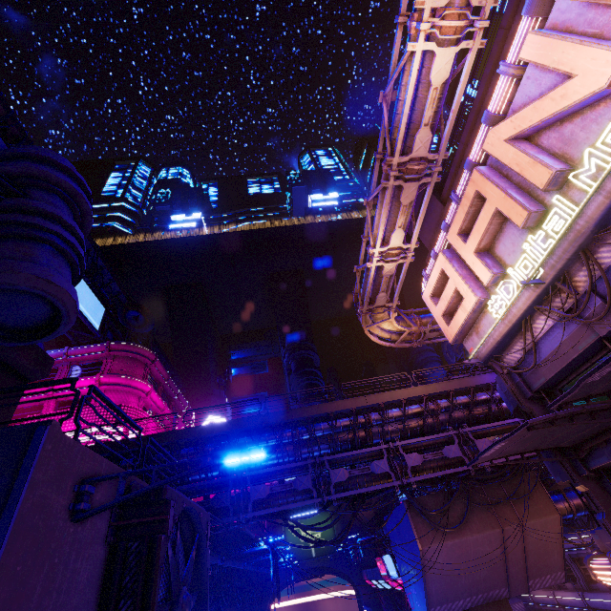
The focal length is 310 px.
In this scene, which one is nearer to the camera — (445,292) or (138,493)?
(138,493)

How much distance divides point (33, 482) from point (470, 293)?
14527 millimetres

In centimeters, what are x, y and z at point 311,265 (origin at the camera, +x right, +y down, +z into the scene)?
(155, -989, 7625)

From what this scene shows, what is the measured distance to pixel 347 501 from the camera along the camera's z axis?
1888cm

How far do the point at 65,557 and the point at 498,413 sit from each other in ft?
82.5

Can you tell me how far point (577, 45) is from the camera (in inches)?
308

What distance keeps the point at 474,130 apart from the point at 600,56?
9.29 meters

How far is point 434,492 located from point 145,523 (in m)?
18.7

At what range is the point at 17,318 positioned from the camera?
26.9ft

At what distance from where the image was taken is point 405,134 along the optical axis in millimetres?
13375

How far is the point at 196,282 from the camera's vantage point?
73250 millimetres

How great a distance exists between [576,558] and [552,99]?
1819 inches

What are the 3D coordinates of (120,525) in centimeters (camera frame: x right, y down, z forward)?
(-374, 445, 618)

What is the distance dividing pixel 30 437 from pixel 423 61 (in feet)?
53.5

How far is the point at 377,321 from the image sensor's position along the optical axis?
23.4 meters

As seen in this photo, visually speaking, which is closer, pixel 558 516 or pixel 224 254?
pixel 558 516

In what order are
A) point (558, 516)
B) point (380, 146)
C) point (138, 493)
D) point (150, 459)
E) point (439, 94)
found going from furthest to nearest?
point (558, 516), point (150, 459), point (380, 146), point (439, 94), point (138, 493)

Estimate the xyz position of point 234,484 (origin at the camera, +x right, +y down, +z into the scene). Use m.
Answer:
(-4.49, 11.29, 19.27)

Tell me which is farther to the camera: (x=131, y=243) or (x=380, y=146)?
(x=131, y=243)

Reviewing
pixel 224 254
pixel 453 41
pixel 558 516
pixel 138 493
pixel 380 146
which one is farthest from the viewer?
pixel 224 254

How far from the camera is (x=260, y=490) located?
1869cm

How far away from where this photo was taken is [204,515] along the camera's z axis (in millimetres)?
9070

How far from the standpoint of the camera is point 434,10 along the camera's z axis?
1079 centimetres
